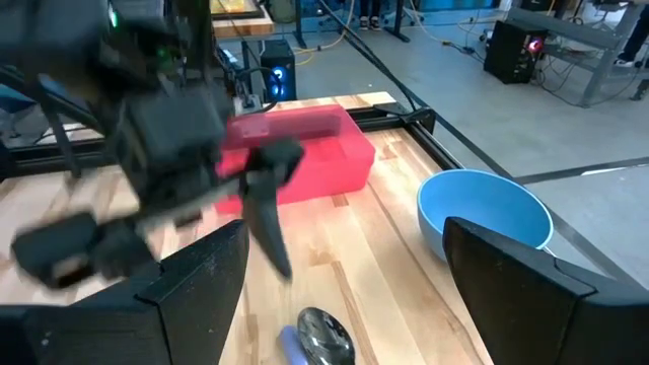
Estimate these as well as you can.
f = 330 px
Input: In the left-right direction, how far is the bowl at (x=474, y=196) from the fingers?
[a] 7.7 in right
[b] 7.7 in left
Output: [a]
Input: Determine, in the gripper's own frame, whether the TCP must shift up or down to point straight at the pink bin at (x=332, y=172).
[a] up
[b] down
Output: [b]
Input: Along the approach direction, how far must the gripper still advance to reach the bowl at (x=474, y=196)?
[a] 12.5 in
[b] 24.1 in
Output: [a]
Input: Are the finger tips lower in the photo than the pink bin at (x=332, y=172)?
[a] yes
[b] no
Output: [a]
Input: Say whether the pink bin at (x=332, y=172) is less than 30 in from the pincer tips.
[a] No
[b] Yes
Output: [b]
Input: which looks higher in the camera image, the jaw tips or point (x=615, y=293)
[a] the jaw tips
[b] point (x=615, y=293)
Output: [a]
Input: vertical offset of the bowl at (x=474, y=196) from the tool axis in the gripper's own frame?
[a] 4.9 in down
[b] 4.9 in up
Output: [a]
